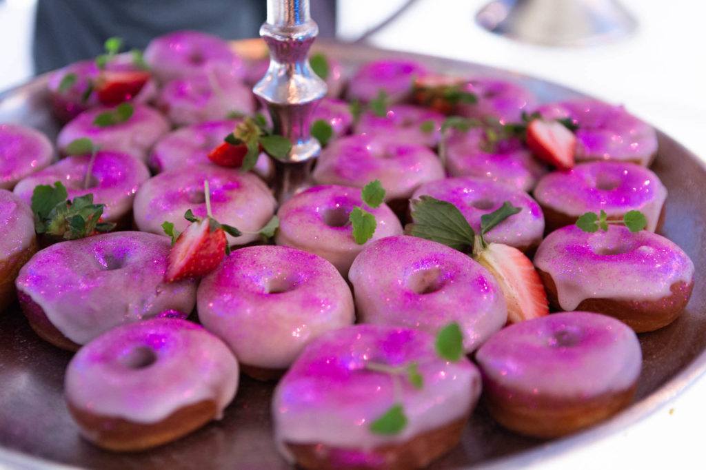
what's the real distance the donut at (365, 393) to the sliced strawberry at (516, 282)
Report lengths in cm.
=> 9.4 centimetres
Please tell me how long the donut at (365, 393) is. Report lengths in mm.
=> 67 millimetres
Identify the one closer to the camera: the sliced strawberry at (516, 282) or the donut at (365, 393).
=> the donut
